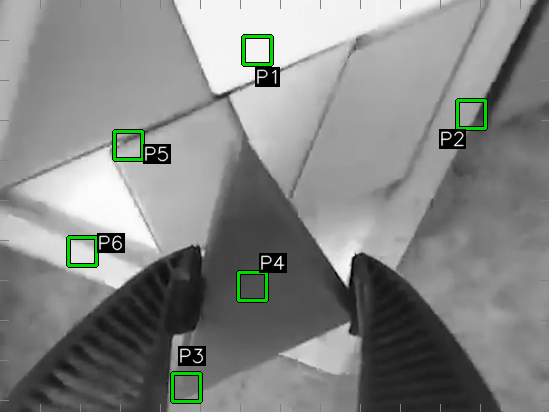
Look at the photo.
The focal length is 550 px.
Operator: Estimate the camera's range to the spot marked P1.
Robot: 13cm
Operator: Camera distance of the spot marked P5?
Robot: 14cm
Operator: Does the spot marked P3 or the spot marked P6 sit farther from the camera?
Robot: the spot marked P6
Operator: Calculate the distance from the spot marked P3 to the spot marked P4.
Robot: 3cm
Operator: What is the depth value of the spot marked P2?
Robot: 14cm
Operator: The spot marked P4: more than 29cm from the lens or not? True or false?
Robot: false
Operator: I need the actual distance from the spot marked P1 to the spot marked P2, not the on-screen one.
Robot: 6cm
